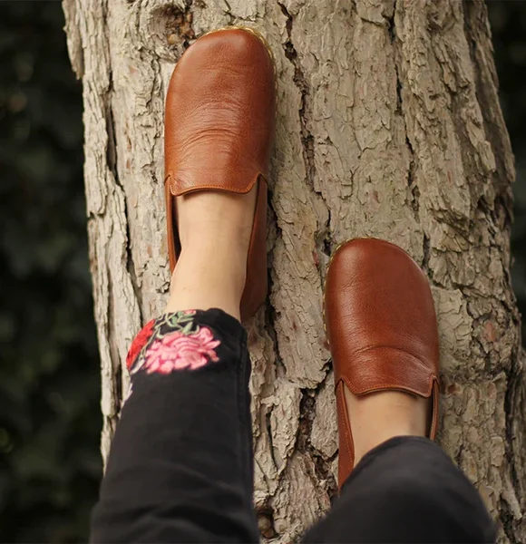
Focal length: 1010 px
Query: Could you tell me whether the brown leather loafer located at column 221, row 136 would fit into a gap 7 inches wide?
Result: Yes
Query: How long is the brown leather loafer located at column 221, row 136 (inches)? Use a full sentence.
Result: The true length of the brown leather loafer located at column 221, row 136, not its pixel size, is 10.0 inches.
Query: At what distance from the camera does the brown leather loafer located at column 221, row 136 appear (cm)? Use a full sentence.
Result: The camera is separated from the brown leather loafer located at column 221, row 136 by 90.3 centimetres.
